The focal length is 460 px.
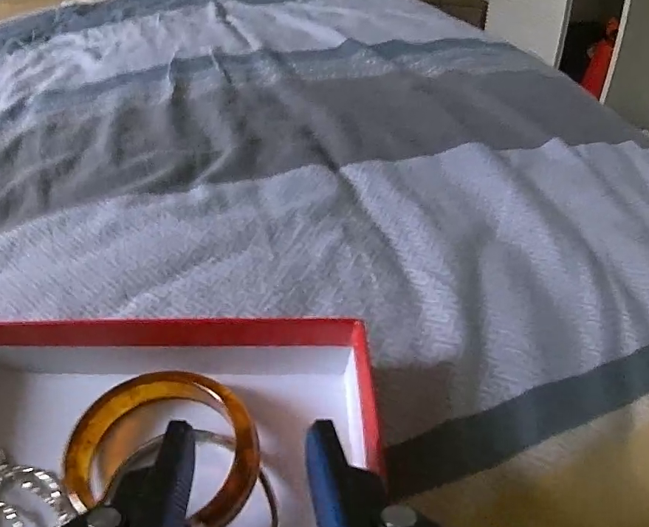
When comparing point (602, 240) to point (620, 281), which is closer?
point (620, 281)

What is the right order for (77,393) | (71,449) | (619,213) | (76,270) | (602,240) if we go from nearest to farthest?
(71,449) → (77,393) → (76,270) → (602,240) → (619,213)

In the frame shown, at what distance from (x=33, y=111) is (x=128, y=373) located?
14.29 inches

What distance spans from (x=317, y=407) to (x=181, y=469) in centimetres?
9.1

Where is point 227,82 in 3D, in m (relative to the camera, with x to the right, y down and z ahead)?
(-0.086, -0.173, 0.399)

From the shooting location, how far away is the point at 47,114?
370 millimetres

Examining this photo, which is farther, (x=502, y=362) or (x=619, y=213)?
(x=619, y=213)

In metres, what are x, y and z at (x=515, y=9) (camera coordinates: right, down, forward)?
(0.677, -0.867, 1.269)

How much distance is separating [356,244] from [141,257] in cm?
11.4

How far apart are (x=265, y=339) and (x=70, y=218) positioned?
16.7 cm

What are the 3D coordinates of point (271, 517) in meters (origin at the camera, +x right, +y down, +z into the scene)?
(-0.017, 0.090, 0.143)

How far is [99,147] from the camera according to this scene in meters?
0.312

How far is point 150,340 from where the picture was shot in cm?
16.4

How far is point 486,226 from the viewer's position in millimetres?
256

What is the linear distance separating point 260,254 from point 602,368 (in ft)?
0.602

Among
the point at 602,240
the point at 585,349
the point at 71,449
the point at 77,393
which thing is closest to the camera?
the point at 71,449

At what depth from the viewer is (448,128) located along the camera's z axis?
1.116ft

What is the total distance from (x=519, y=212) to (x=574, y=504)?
0.175m

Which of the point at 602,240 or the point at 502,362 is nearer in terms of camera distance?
the point at 502,362

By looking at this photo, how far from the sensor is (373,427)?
137 mm

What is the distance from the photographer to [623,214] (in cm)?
27.6

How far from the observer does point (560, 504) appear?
14.4 centimetres

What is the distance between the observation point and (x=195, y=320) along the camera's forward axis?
6.29 inches
